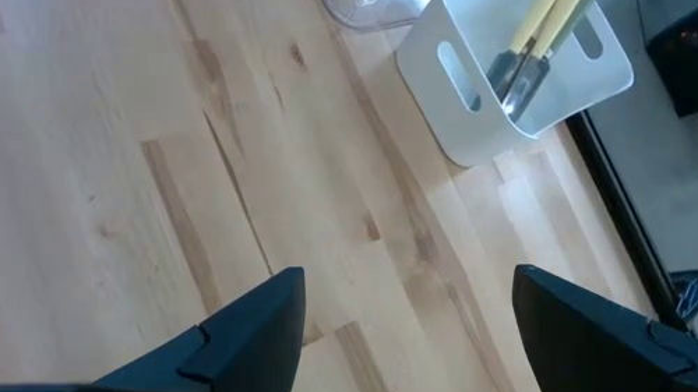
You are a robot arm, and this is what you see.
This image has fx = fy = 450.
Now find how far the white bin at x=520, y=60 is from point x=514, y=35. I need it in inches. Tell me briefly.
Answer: The distance separating point x=514, y=35 and the white bin at x=520, y=60 is roughly 0.9 in.
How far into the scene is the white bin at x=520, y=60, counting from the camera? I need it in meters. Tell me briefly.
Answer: Measured from the camera, the white bin at x=520, y=60 is 0.394 m away.
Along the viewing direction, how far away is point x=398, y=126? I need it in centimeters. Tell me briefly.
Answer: Along the camera's viewing axis, point x=398, y=126 is 37.4 cm out.
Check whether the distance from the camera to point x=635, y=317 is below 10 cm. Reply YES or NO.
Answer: YES
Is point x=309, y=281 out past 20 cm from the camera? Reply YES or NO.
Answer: YES
